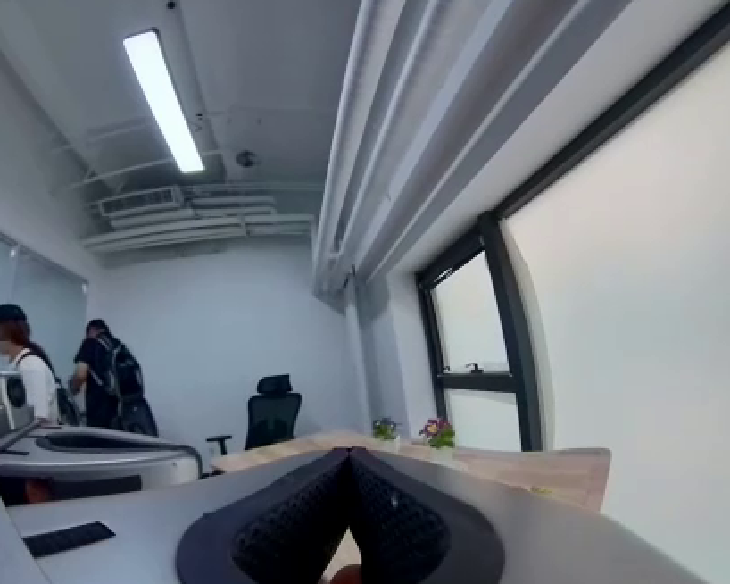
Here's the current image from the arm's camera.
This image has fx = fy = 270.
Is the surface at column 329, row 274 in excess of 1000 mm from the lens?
Yes.

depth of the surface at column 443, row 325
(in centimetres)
204.5

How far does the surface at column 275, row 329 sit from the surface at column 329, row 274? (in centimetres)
92.3

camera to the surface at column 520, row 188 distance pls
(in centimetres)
117.7

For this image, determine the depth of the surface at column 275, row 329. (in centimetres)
291.4

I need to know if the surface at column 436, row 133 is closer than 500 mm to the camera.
No.

